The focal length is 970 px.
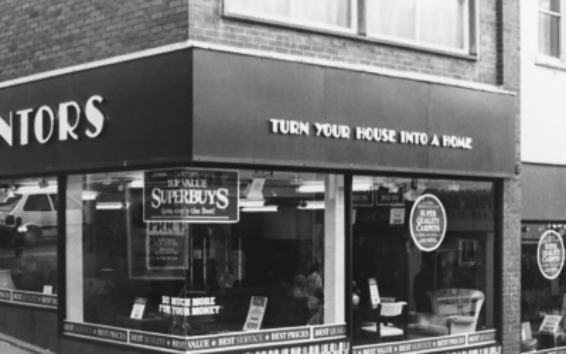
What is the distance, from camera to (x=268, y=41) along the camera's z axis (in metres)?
11.7

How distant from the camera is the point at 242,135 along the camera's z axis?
1118cm

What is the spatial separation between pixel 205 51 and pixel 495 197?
6045 millimetres

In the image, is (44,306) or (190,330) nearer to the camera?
(190,330)

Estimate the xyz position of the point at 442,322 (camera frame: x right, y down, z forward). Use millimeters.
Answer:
(2337, 2129, 14266)

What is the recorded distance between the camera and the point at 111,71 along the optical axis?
1163cm

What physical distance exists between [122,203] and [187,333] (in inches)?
75.6

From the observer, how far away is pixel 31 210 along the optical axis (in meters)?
13.5

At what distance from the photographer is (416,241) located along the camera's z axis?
13886 mm

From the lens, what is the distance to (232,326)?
11476mm

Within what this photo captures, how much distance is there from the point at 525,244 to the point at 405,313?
3.18m

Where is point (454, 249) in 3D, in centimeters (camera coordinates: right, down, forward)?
(256, 108, 1445)

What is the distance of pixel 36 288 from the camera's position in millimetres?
13413

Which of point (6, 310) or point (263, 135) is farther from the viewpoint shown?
point (6, 310)

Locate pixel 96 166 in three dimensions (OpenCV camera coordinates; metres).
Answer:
(-2.26, -0.13, 11.83)

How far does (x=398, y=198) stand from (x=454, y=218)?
1.26m

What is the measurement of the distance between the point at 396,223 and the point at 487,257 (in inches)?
84.1

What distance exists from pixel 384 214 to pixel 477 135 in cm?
207

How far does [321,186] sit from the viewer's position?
12.5 meters

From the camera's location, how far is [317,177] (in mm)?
12428

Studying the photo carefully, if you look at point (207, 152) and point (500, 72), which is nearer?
point (207, 152)
